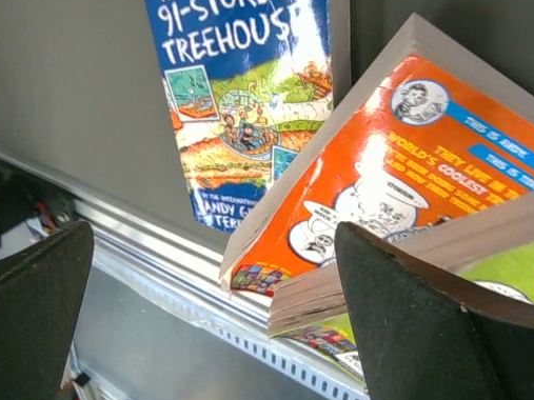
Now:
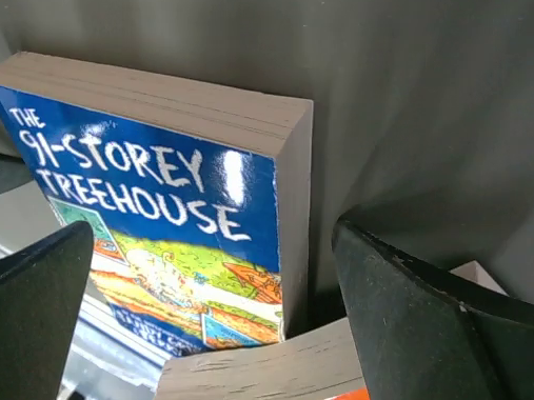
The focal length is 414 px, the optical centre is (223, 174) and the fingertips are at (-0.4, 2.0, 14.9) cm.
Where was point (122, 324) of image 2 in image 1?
[200, 218]
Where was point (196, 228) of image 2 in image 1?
[275, 40]
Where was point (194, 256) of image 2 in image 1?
[271, 74]
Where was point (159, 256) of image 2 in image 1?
[245, 90]
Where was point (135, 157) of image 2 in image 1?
out of view
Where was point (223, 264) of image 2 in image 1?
[292, 70]
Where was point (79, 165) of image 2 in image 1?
[198, 20]
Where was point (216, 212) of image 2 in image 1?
[289, 13]
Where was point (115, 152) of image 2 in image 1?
out of view
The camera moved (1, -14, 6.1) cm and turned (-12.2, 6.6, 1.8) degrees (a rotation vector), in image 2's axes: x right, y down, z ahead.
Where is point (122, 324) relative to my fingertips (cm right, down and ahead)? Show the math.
Match in image 1: (200, 218)
Lens distortion: small
Without the rotation = (200, 218) rotated by (12.2, -6.6, -1.8) degrees = (151, 131)
Disparity in y = 131 − 324 = -193 px
Pixels from centre = 131 − 174 = -43 px
Depth = (focal length × move down − pixels from centre × move ahead) / disparity = (414 × (-14) − (-43) × 6.1) / (-193) = (-5796 − (-262.3)) / (-193) = -5533.7 / (-193) = 28.7 cm
Right of the camera = (x − centre x) × depth / focal length = (122 − 223) × 28.7 / 414 = -7.0 cm
Down from the camera = (y − centre y) × depth / focal length = (324 − 174) × 28.7 / 414 = 10.4 cm
From the fingertips = (right, down, depth) − fingertips = (-7.0, 10.4, 28.7) − (-0.4, 2.0, 14.9) = (-6.6, 8.4, 13.8) cm
Is that point where the fingertips would close? no
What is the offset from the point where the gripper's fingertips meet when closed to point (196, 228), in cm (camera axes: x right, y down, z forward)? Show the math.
Match in image 1: (275, 40)
Lens distortion: small
Without the rotation = (275, 40) rotated by (12.2, -6.6, -1.8) degrees = (224, -66)
Disparity in y = -66 − 228 = -294 px
Pixels from centre = -66 − 174 = -240 px
Depth = (focal length × move down − pixels from centre × move ahead) / disparity = (414 × (-14) − (-240) × 6.1) / (-294) = (-5796 − (-1464)) / (-294) = -4332 / (-294) = 14.7 cm
Right of the camera = (x − centre x) × depth / focal length = (196 − 223) × 14.7 / 414 = -1.0 cm
Down from the camera = (y − centre y) × depth / focal length = (228 − 174) × 14.7 / 414 = 1.9 cm
From the fingertips = (right, down, depth) − fingertips = (-1.0, 1.9, 14.7) − (-0.4, 2.0, 14.9) = (-0.6, -0.1, -0.2) cm
Is that point where the fingertips would close? yes
